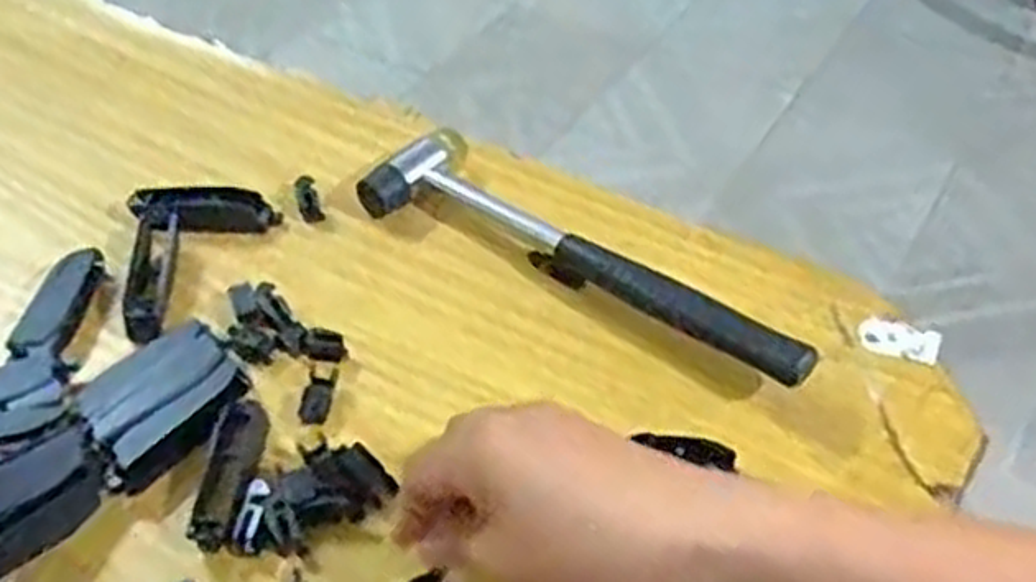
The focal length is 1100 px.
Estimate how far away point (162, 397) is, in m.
0.46
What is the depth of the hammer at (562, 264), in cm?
52.7
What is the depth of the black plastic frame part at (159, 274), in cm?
53.4
